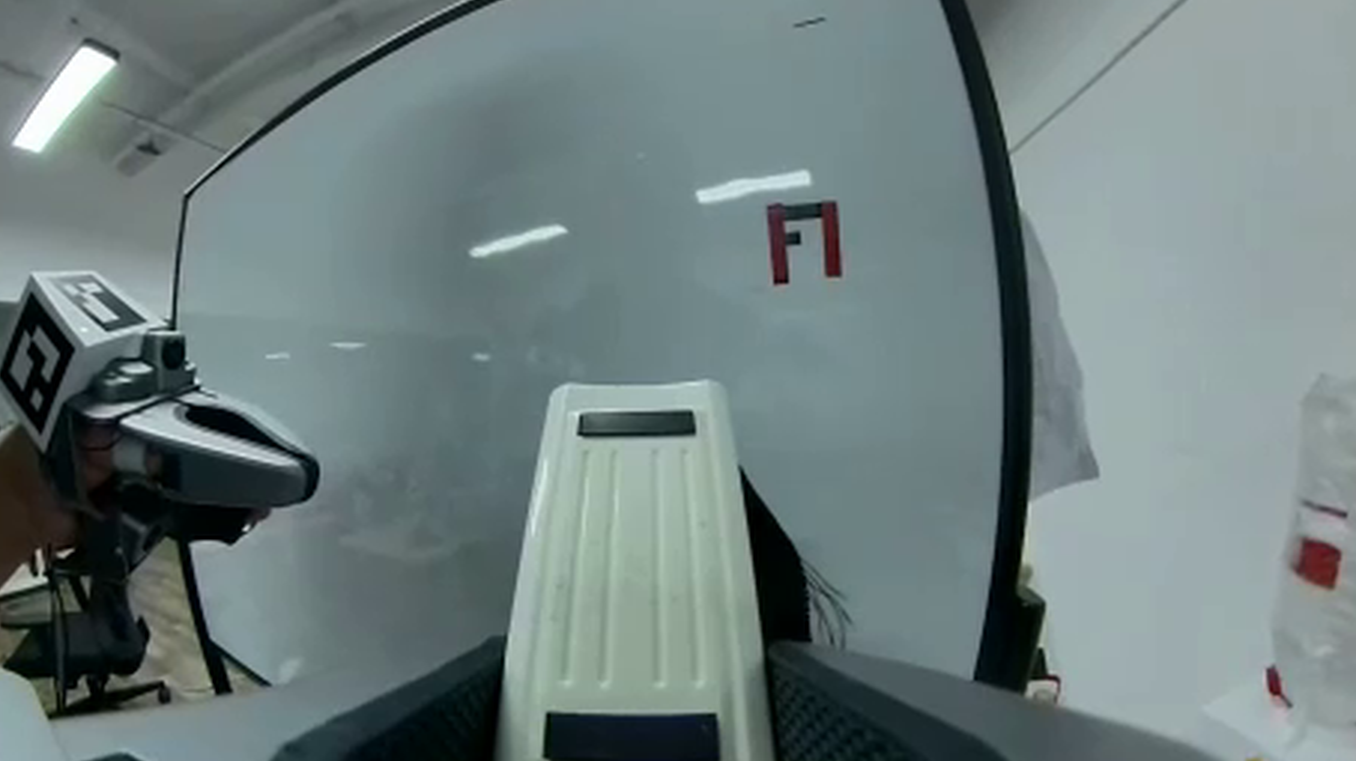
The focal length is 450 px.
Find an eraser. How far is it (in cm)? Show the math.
Location: (631, 604)
Edges: (512, 611), (760, 611)
Size in pixels = 760 - 512 = 248 px
Real size: about 5.3 cm
Distance = focal length * real size / size in pixels = 450 * 5.3 / 248 = 9.6 cm
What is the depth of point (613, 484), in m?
0.106
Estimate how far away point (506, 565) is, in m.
0.381
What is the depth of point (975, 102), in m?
0.231
